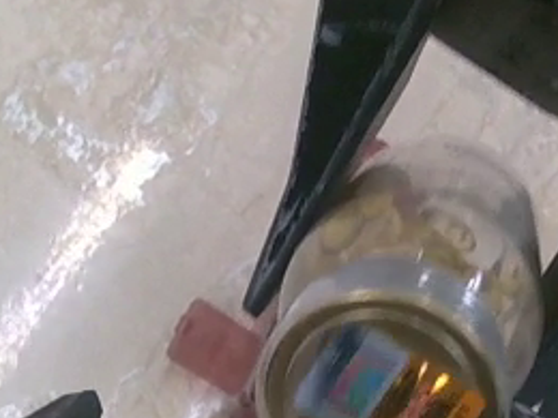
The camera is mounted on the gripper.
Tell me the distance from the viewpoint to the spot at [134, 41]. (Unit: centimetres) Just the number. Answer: 41.0
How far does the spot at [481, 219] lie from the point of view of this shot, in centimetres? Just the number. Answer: 16.1
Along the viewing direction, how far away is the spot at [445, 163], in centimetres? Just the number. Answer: 18.1
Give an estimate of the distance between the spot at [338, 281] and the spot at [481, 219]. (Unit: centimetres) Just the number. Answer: 4.2
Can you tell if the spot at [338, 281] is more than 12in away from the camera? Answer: nope
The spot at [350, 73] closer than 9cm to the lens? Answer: nope
